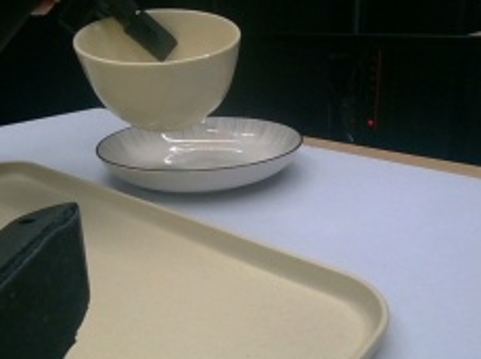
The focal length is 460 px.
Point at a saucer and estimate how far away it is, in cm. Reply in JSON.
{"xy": [197, 155], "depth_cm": 45.2}
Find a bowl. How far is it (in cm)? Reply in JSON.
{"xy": [157, 65], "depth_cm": 30.2}
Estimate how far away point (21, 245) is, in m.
0.069
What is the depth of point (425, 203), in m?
0.341
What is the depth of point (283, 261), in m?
0.242
